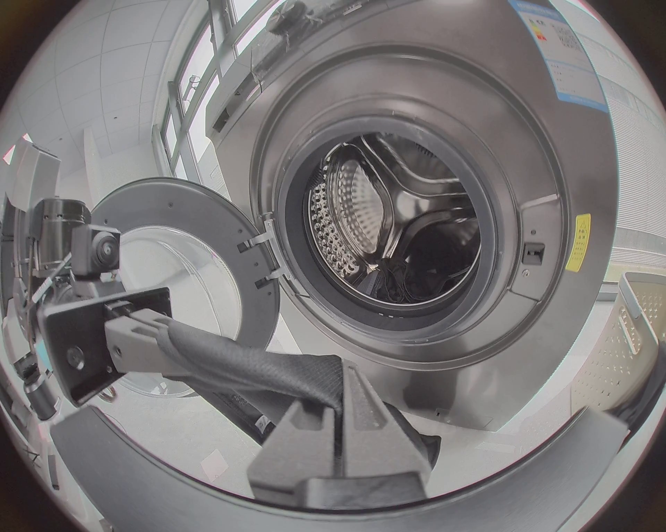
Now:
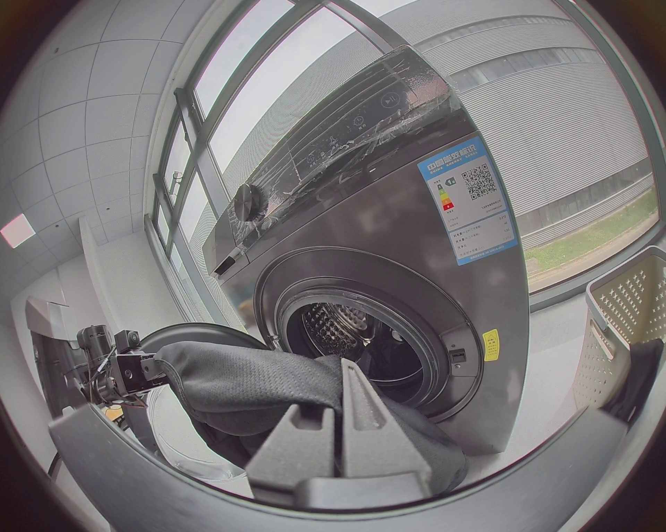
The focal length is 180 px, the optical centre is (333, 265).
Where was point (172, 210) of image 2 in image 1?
[183, 118]
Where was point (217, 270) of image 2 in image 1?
[216, 123]
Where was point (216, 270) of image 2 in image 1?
[216, 124]
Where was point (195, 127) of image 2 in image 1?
[224, 29]
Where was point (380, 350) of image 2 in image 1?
[393, 267]
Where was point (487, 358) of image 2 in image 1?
[569, 265]
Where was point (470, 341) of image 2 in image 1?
[556, 230]
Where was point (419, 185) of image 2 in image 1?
out of view
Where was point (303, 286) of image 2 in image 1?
[330, 114]
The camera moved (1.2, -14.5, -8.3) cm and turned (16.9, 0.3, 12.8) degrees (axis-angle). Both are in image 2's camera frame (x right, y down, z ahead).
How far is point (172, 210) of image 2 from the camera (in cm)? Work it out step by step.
Same point in image 1: (183, 118)
Lens distortion: too large to triangulate
Estimated depth ≈ 199.2 cm
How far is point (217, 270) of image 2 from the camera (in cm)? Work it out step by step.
Same point in image 1: (216, 123)
Lens distortion: too large to triangulate
Estimated depth ≈ 39.7 cm
